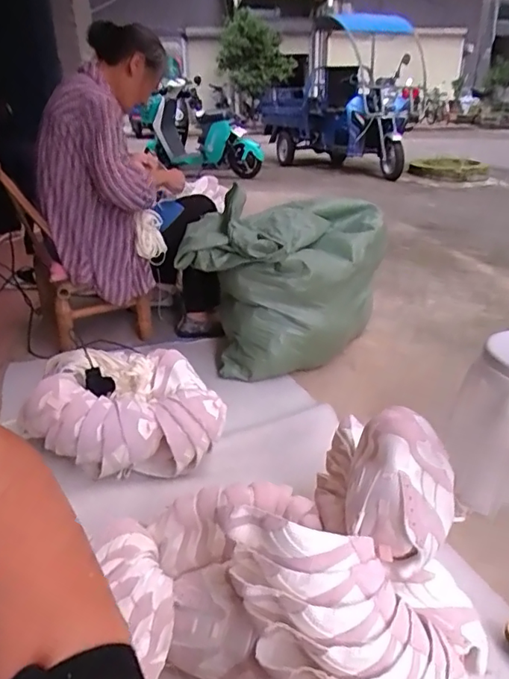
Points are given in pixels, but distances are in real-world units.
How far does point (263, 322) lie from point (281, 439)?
368mm

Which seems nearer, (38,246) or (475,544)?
(475,544)

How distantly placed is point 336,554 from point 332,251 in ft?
3.30

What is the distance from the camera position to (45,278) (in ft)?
5.64

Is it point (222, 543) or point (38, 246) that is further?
point (38, 246)

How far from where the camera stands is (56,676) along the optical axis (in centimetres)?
22.6

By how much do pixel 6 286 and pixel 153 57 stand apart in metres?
1.04

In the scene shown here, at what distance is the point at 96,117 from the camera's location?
4.246ft

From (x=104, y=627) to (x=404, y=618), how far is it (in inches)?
19.27

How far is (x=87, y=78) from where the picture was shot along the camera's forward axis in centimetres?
130.1

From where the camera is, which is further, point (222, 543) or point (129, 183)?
point (129, 183)

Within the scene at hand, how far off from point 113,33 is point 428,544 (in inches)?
56.41

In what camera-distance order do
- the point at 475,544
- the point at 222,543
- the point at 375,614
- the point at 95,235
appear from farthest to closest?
1. the point at 95,235
2. the point at 475,544
3. the point at 222,543
4. the point at 375,614

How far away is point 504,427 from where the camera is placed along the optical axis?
40.74 inches

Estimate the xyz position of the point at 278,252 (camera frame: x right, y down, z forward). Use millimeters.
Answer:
(57, -212, 1278)

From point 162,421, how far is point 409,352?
3.054 ft

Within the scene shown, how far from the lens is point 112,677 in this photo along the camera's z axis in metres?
0.23

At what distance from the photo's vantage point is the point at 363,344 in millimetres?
1763

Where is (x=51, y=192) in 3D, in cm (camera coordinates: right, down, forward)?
(-53.4, -38.6, 137.7)

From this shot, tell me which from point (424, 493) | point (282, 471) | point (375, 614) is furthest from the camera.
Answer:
point (282, 471)

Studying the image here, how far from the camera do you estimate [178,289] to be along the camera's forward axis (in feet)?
6.31

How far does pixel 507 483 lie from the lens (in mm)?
1040

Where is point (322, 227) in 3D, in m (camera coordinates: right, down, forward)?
(0.200, -0.329, 1.530)
